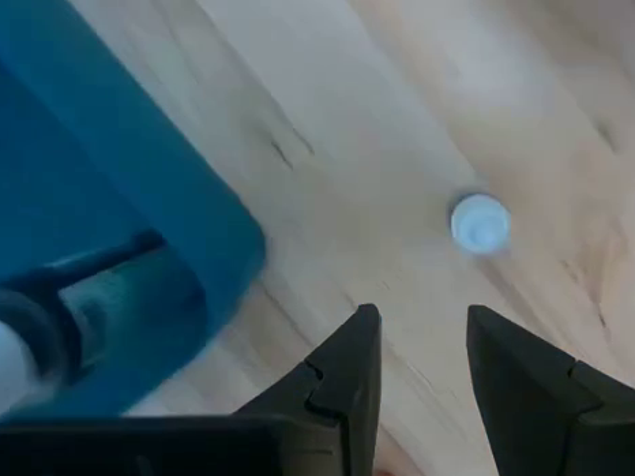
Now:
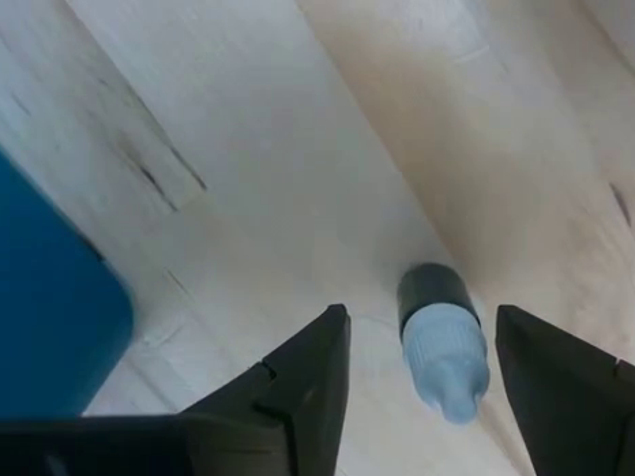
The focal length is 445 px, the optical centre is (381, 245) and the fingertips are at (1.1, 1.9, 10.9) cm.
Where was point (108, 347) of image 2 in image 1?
[246, 269]
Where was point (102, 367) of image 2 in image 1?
[243, 283]
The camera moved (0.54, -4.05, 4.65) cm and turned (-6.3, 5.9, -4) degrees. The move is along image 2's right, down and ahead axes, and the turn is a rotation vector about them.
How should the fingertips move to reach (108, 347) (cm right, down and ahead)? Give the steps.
In image 1: (246, 269)
Lens distortion: small
Corrected for the turn = (246, 269) rotated by (6.3, -5.9, 4) degrees = (194, 208)
Shift in y = 208 - 347 = -139 px
Pixels from centre = 208 - 245 = -37 px
Depth = (focal length · move down - pixels from centre · move ahead) / shift = (445 · (-4.05) - (-37) · 4.65) / (-139) = (-1802.25 - (-172.05)) / (-139) = -1630.2 / (-139) = 11.7 cm
Right of the camera = (x - centre x) · depth / focal length = (108 - 381) · 11.7 / 445 = -7.2 cm
Down from the camera = (y - centre y) · depth / focal length = (347 - 245) · 11.7 / 445 = 2.7 cm
Offset = (right, down, depth) - fingertips = (-7.2, 2.7, 11.7) - (1.1, 1.9, 10.9) = (-8.3, 0.8, 0.8) cm
Between the fingers? no
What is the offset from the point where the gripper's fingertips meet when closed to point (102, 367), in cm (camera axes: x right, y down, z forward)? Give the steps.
In image 1: (243, 283)
Lens distortion: small
Corrected for the turn = (243, 283) rotated by (6.3, -5.9, 4) degrees = (191, 223)
Shift in y = 223 - 367 = -144 px
Pixels from centre = 223 - 245 = -22 px
Depth = (focal length · move down - pixels from centre · move ahead) / shift = (445 · (-4.05) - (-22) · 4.65) / (-144) = (-1802.25 - (-102.3)) / (-144) = -1699.95 / (-144) = 11.8 cm
Right of the camera = (x - centre x) · depth / focal length = (102 - 381) · 11.8 / 445 = -7.4 cm
Down from the camera = (y - centre y) · depth / focal length = (367 - 245) · 11.8 / 445 = 3.2 cm
Offset = (right, down, depth) - fingertips = (-7.4, 3.2, 11.8) - (1.1, 1.9, 10.9) = (-8.5, 1.3, 0.9) cm
Between the fingers? no
